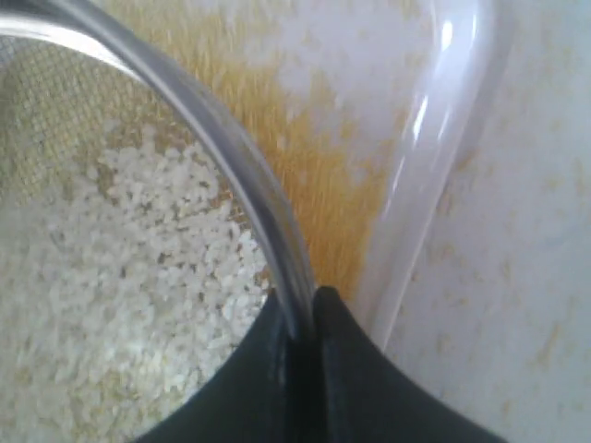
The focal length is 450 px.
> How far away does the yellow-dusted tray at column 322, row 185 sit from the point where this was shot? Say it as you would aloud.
seventeen centimetres
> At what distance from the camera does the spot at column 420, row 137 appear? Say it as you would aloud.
sixteen centimetres
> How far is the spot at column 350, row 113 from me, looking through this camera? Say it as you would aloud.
sixteen centimetres
